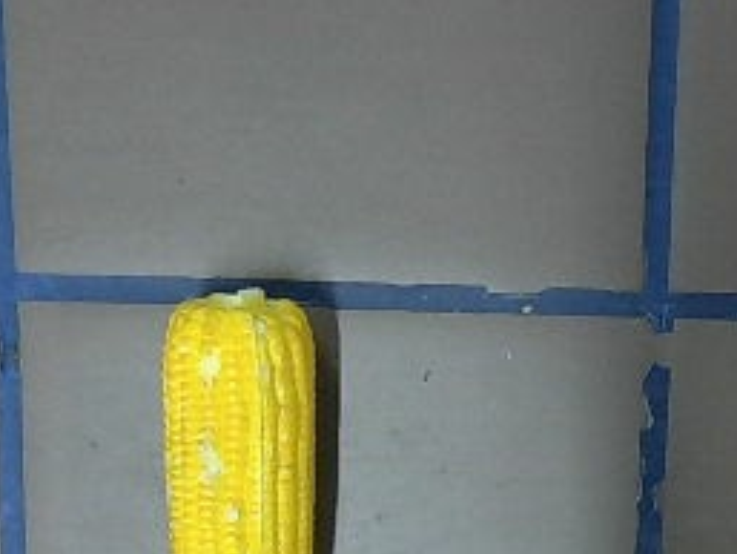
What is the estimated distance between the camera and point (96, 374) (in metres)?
0.516

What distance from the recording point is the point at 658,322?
1.593 ft

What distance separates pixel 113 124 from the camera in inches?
19.97

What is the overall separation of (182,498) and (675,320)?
0.190 meters

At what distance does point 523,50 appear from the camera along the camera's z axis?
1.593ft

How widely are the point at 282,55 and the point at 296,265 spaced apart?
0.246ft

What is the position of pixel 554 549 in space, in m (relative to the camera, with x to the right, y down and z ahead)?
(0.070, 0.104, 0.497)

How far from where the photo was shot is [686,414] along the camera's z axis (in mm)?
486

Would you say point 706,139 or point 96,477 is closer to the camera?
point 706,139

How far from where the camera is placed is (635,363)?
1.601 feet

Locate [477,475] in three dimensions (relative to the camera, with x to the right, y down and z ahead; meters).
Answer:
(0.041, 0.075, 0.499)

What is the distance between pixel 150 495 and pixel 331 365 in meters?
0.086

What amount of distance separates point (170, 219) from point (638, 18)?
18.5cm

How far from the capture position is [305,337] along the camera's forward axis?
0.485 metres

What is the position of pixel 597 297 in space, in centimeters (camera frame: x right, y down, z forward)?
(8.5, 0.7, 48.8)

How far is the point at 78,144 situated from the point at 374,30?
0.379 feet

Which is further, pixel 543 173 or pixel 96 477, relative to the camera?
pixel 96 477

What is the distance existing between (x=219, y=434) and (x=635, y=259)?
0.533 ft

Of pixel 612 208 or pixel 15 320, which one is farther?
pixel 15 320

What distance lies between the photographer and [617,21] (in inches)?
18.89

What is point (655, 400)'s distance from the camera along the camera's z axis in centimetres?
48.8
